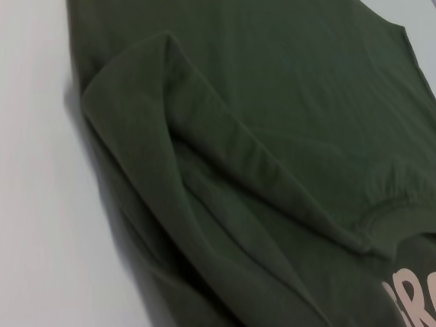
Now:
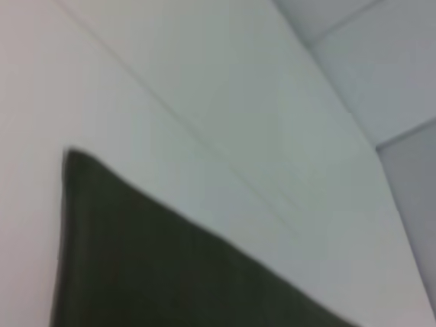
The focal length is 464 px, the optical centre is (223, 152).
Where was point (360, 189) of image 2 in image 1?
out of view
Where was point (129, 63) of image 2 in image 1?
out of view
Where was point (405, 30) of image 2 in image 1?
out of view
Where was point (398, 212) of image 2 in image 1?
[434, 7]
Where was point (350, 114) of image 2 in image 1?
out of view
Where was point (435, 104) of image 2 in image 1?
out of view
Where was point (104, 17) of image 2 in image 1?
out of view
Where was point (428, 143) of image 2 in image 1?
out of view
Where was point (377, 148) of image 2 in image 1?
out of view
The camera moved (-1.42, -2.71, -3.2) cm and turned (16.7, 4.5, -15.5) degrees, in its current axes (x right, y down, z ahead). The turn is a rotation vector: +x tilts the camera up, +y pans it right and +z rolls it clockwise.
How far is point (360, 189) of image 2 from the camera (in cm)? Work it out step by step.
Same point in image 1: out of view, so can't triangulate
Estimated depth ≈ 86.0 cm
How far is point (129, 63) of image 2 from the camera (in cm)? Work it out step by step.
Same point in image 1: out of view, so can't triangulate
Estimated depth ≈ 35.6 cm
